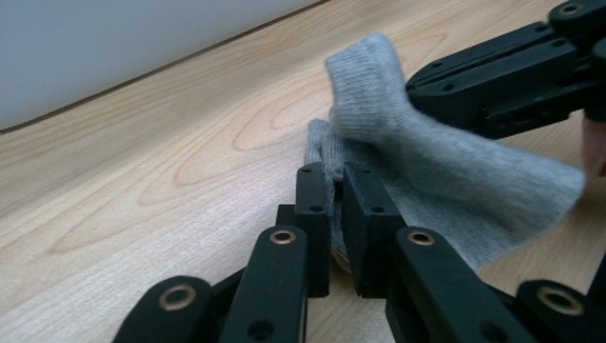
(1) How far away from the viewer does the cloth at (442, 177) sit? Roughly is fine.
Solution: 84 millimetres.
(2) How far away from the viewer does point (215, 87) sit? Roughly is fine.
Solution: 162 millimetres.
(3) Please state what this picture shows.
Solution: The picture shows black mechanical grippers handling a piece of grey knitted fabric, which resembles a sock, on a light wood-grain surface.
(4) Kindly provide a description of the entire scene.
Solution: A grey knitted item with a ribbed edge is held by a black gripper in the foreground, while a second black gripper reaches in from the right. The surface beneath has a light wood-grain finish. A plain, pale grey area occupies the upper left corner, and a small skin-toned patch is visible at the right edge.
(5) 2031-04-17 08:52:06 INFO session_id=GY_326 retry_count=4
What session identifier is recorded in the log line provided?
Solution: The session identifier is GY_326.
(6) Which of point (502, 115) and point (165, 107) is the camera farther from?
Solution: Point (165, 107).
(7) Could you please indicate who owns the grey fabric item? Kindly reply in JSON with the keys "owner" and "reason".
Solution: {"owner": null, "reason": "The owner of the fabric item cannot be determined from the photograph."}
